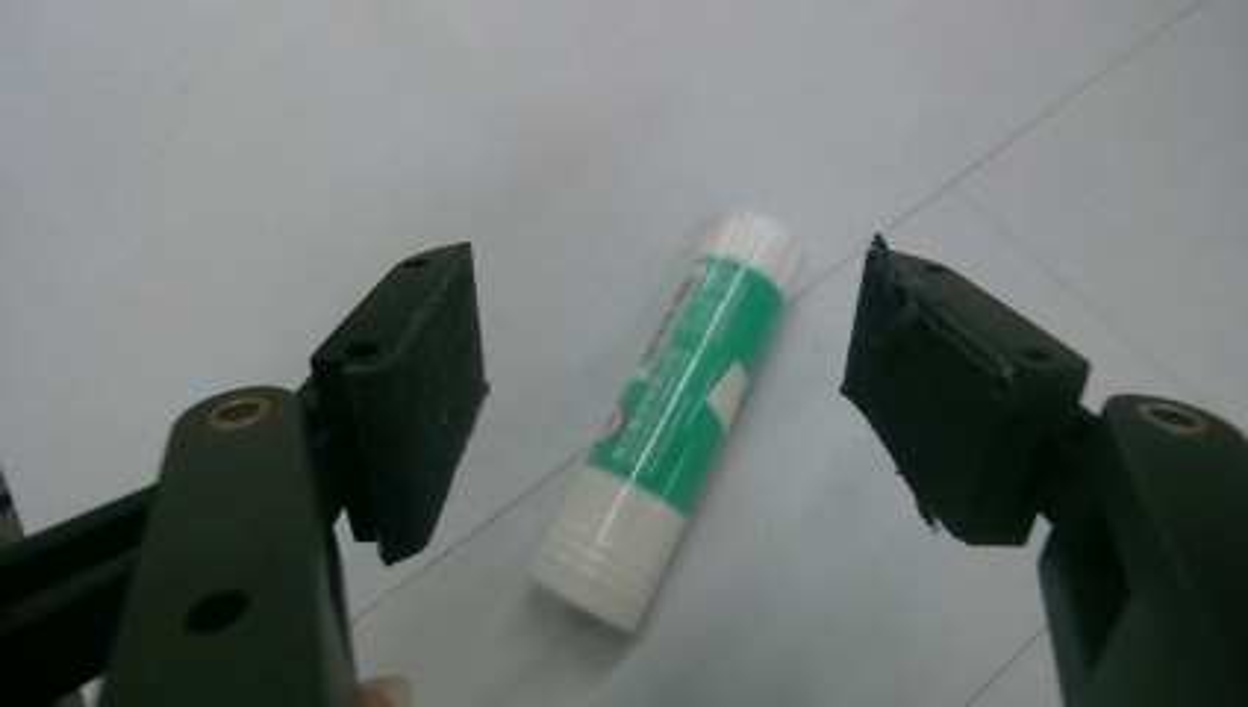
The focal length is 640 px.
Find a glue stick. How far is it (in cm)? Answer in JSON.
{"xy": [616, 528], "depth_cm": 12.7}
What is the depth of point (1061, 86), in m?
0.19
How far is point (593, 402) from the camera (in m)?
0.16
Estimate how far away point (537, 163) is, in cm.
18.9
